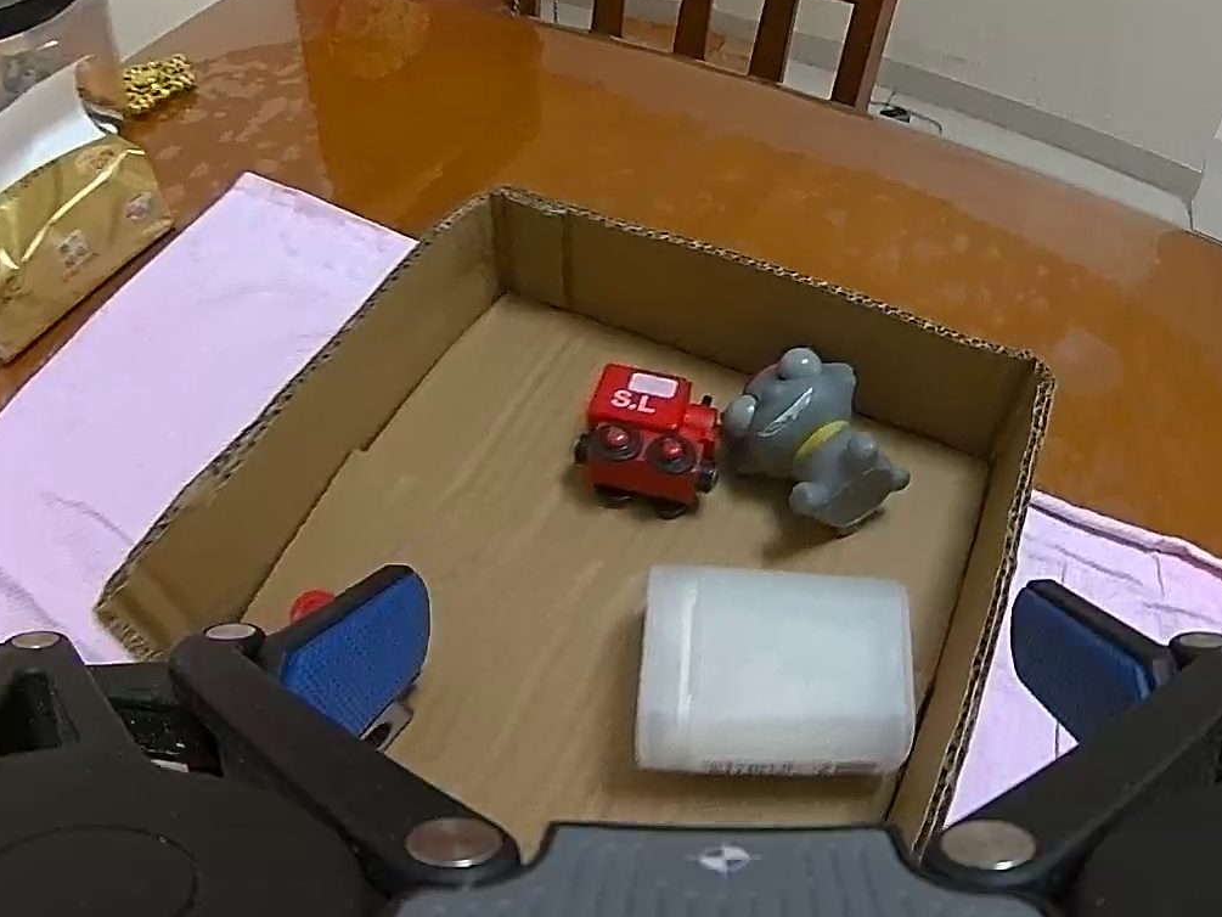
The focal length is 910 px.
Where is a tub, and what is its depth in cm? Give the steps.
Pixel: (773, 671)
Endpoints: (639, 668), (916, 678)
Span in the image = sqrt((916 - 639)^2 + (678 - 668)^2) = 277 px
Real span: about 8.3 cm
Distance from the camera = focal length * real span / span in the image = 910 * 8.3 / 277 = 27.3 cm
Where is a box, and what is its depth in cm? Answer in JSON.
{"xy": [1013, 499], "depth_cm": 29.9}
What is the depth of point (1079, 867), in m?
0.056
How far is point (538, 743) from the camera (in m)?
0.281
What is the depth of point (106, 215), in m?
0.403
